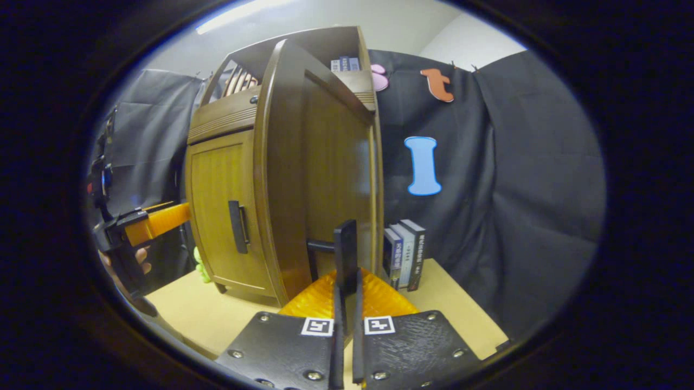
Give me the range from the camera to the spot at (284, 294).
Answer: 10.5 centimetres.
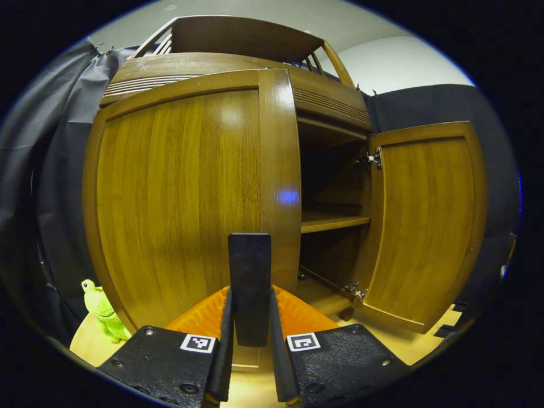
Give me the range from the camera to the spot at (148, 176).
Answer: 12.9 centimetres.
